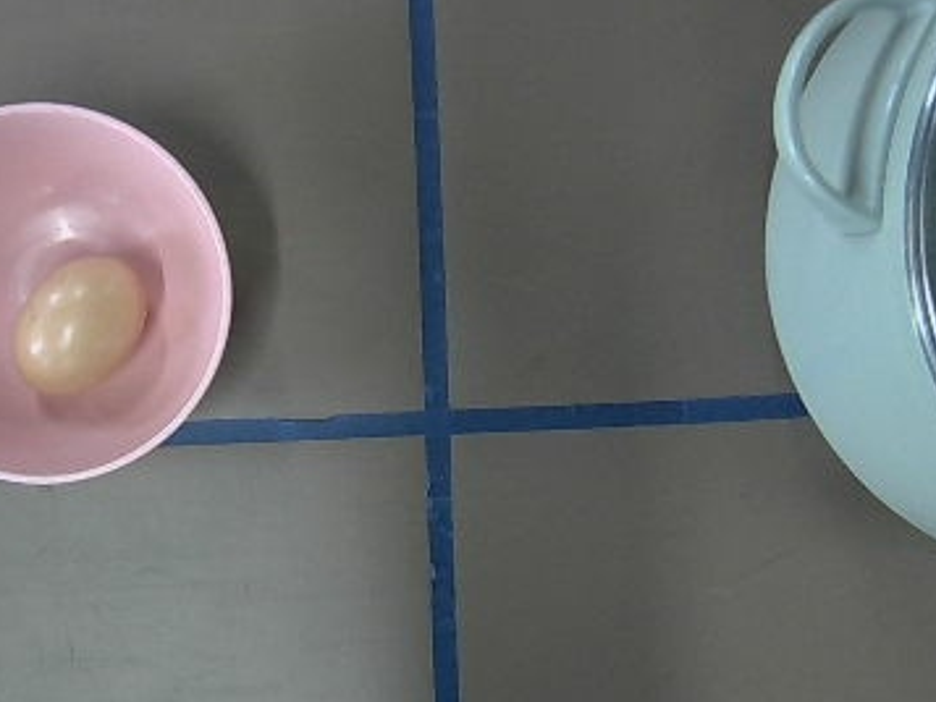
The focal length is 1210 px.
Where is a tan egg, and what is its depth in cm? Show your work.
Position in the image: (85, 315)
Opposite edges: (25, 379), (133, 271)
Apparent size = sqrt((133 - 25)^2 + (379 - 271)^2) = 153 px
Physical size ≈ 5.9 cm
Depth = focal length * physical size / apparent size = 1210 * 5.9 / 153 = 46.7 cm
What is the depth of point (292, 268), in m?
0.479
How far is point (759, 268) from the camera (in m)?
0.476
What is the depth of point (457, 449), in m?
0.482
